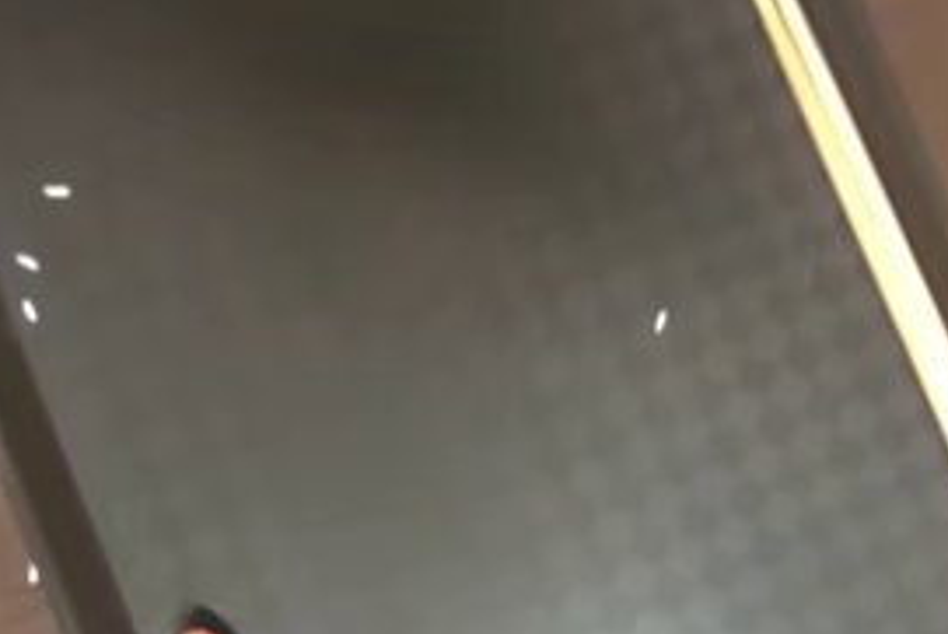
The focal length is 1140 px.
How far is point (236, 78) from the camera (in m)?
0.35
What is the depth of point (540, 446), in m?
0.36
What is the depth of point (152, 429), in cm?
34.1
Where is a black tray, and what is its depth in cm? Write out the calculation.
Location: (330, 12)
Edge pixels: (33, 538), (927, 183)
Size in the image = sqrt((927 - 33)**2 + (538 - 183)**2) = 962 px
True size ~ 30.2 cm
Depth = focal length * true size / size in the image = 1140 * 30.2 / 962 = 35.8 cm
